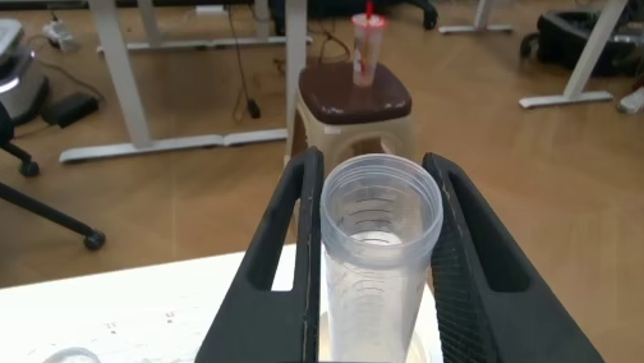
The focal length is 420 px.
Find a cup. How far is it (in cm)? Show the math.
Pixel: (367, 24)
Edges: (368, 15), (368, 86)
Size in the image = 86 − 15 = 71 px
Real size ≈ 18.3 cm
Depth = focal length × real size ÷ size in the image = 420 × 18.3 ÷ 71 = 108.3 cm
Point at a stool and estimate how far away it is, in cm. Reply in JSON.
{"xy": [353, 122], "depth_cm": 108.3}
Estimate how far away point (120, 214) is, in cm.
137.1
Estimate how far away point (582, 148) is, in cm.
184.9
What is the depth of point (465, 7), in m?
3.102
